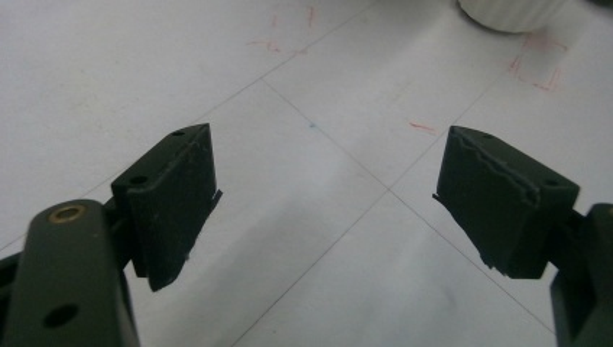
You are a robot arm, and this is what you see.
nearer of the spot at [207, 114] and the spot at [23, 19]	the spot at [207, 114]
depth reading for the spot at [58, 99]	164 millimetres
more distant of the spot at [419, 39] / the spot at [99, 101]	the spot at [419, 39]
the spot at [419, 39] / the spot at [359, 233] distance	133 millimetres
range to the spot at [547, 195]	66 millimetres
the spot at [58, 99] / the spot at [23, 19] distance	72 millimetres
